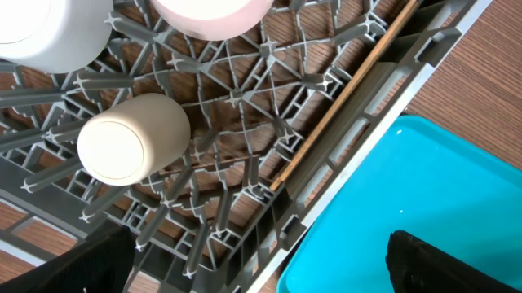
Query: The wooden chopstick located at x=342, y=98 is how far from the camera? [inches] No need to be exact. Spell it out.
Result: Eleven inches
Query: Tell me the sideways distance I'd have to cover to line up with the wooden chopstick located at x=342, y=98. [inches] No need to be exact. Spell it out.
Result: Three inches right
